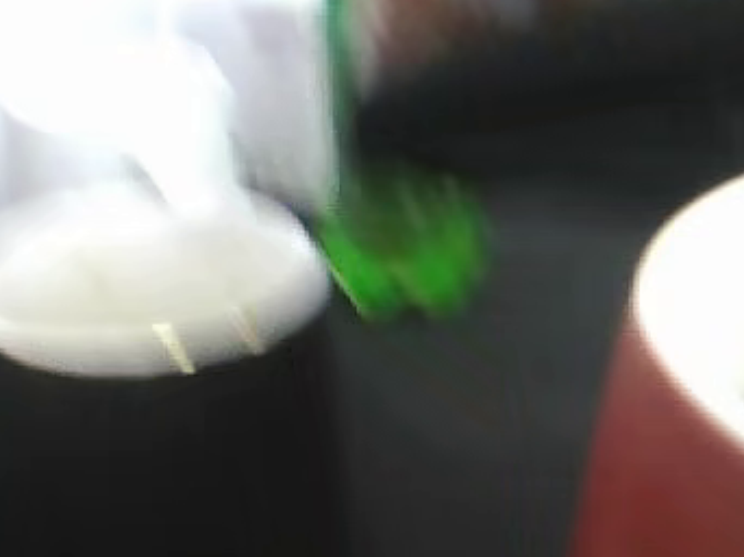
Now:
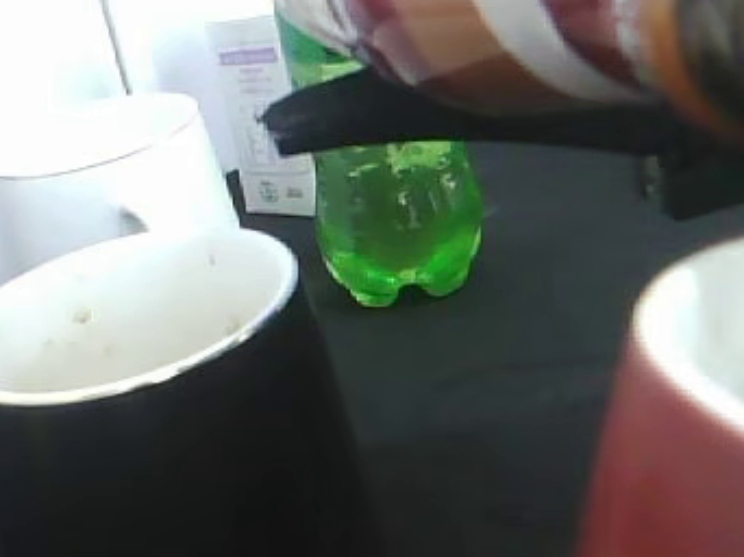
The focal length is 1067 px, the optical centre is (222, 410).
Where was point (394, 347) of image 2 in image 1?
[386, 362]
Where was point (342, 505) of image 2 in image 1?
[331, 517]
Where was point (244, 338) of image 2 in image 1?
[271, 341]
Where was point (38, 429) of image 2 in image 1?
[53, 397]
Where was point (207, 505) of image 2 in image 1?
[207, 498]
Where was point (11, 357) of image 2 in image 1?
[26, 316]
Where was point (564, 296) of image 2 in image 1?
[557, 341]
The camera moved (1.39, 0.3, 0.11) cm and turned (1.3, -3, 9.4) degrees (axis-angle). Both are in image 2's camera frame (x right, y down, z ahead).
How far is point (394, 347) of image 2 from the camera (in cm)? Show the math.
Same point in image 1: (386, 362)
Lens distortion: small
With the camera's turn undone = (386, 362) rotated by (-1.3, 3, -9.4) degrees = (435, 355)
Disparity in x = 435 - 394 = 41 px
Pixels from centre = 435 - 222 = 213 px
Depth = (focal length * move right - pixels from centre * move ahead) / disparity = (1067 * 1.39 - 213 * 0.11) / 41 = (1483.13 - 23.43) / 41 = 1459.7 / 41 = 35.6 cm
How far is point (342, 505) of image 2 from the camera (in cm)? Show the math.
Same point in image 1: (331, 517)
Lens distortion: small
With the camera's turn undone = (331, 517) rotated by (-1.3, 3, -9.4) degrees = (406, 518)
Disparity in x = 406 - 342 = 64 px
Pixels from centre = 406 - 222 = 184 px
Depth = (focal length * move right - pixels from centre * move ahead) / disparity = (1067 * 1.39 - 184 * 0.11) / 64 = (1483.13 - 20.24) / 64 = 1462.89 / 64 = 22.9 cm
